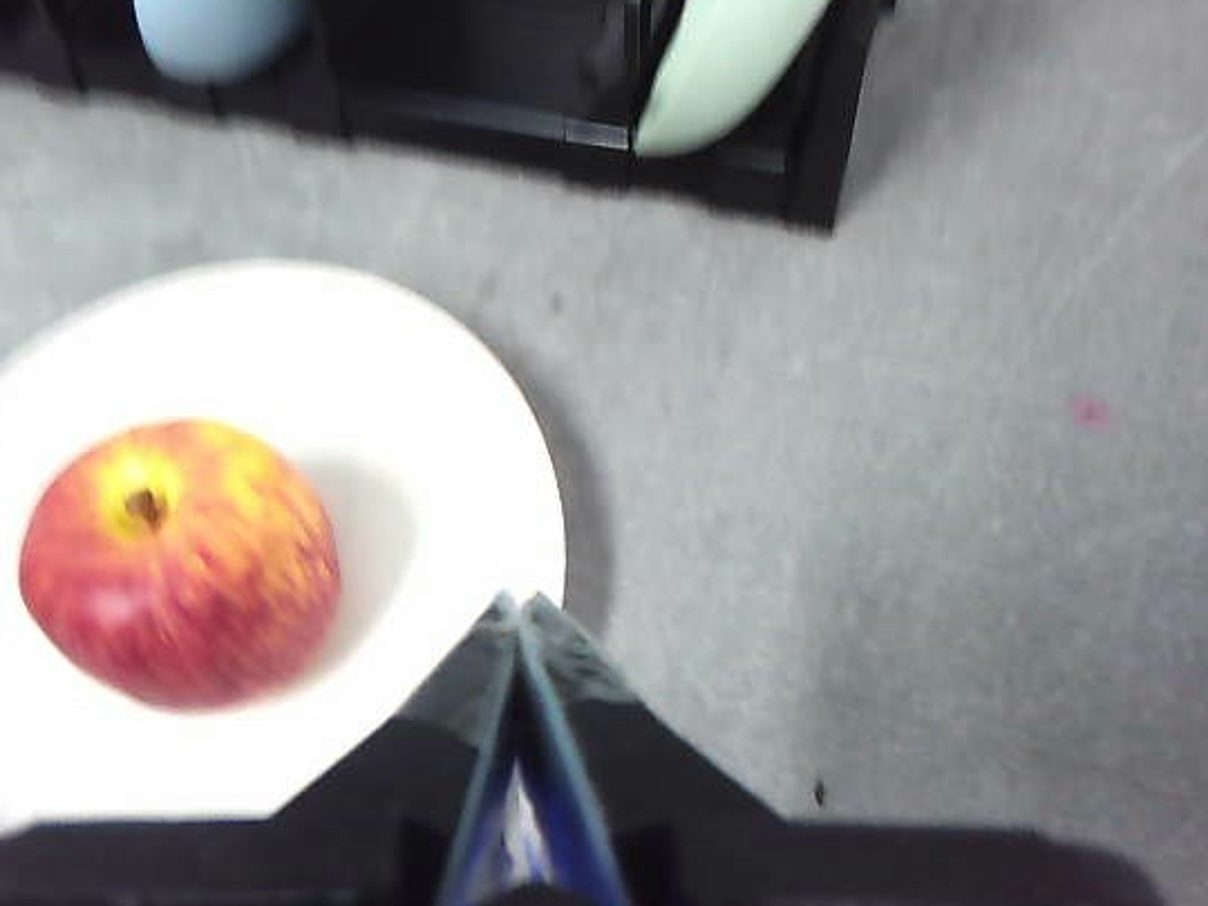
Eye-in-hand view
Which way should the gripper drift, right or left, to steer clear of the apple? Right
Reading the photo left to right like a line of English text, do you come to the apple before or after the photo's centre? Before
